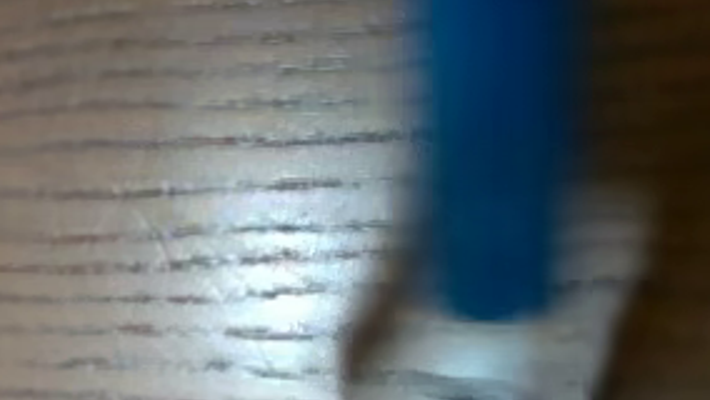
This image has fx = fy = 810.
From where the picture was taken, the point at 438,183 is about 3.4 in away.
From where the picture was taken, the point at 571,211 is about 3.5 in away.
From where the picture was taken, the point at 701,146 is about 3.2 in away.
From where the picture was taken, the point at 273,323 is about 4.2 in away.
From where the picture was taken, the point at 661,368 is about 3.7 in away.
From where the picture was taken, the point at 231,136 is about 3.9 in away.
